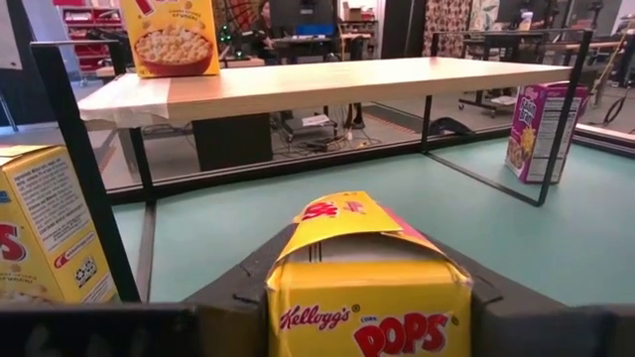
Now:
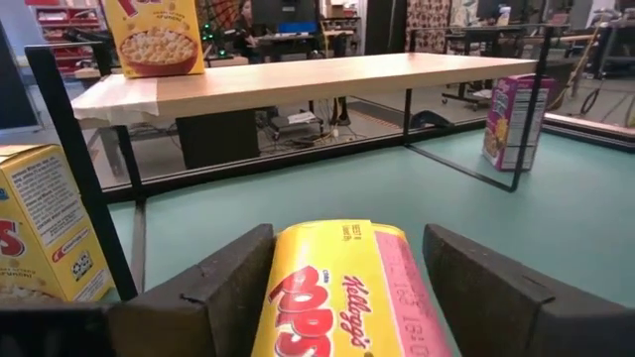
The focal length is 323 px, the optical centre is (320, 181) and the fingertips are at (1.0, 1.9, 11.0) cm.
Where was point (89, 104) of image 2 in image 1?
[97, 105]
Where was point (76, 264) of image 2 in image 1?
[80, 270]
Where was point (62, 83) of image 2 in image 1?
[68, 83]
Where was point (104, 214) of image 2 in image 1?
[108, 218]
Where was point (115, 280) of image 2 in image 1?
[117, 286]
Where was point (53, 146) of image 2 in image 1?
[60, 147]
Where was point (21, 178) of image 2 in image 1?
[24, 181]
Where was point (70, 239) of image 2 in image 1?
[75, 244]
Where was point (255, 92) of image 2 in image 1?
[271, 95]
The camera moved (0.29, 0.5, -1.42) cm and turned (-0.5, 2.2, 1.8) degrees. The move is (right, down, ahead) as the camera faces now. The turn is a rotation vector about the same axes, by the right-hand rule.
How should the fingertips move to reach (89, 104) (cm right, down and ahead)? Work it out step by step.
Match in image 1: (97, 105)
Lens distortion: small
With the camera's turn undone = (97, 105) rotated by (0.5, -2.2, -1.8) degrees = (75, 107)
Shift in x = 75 − 89 = -14 px
Pixels from centre = 75 − 320 = -245 px
Depth = (focal length × move right − pixels from centre × move ahead) / shift = (323 × 0.29 − (-245) × (-1.42)) / (-14) = (93.67 − 347.9) / (-14) = -254.23 / (-14) = 18.2 cm
Right of the camera ≈ -13.2 cm
Down from the camera ≈ -4.4 cm
From the fingertips = (right, down, depth) − fingertips = (-13.2, -4.4, 18.2) − (1.0, 1.9, 11.0) = (-14.2, -6.3, 7.2) cm
Between the fingers? no
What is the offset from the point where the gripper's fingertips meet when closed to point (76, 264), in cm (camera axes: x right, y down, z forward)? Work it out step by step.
Match in image 1: (80, 270)
Lens distortion: small
With the camera's turn undone = (80, 270) rotated by (0.5, -2.2, -1.8) degrees = (64, 277)
Shift in y = 277 − 264 = 13 px
Pixels from centre = 277 − 181 = 96 px
Depth = (focal length × move down − pixels from centre × move ahead) / shift = (323 × 0.5 − 96 × (-1.42)) / 13 = (161.5 − (-136.32)) / 13 = 297.82 / 13 = 22.9 cm
Right of the camera ≈ -17.5 cm
Down from the camera ≈ 5.9 cm
From the fingertips = (right, down, depth) − fingertips = (-17.5, 5.9, 22.9) − (1.0, 1.9, 11.0) = (-18.5, 4.0, 11.9) cm
Between the fingers? no
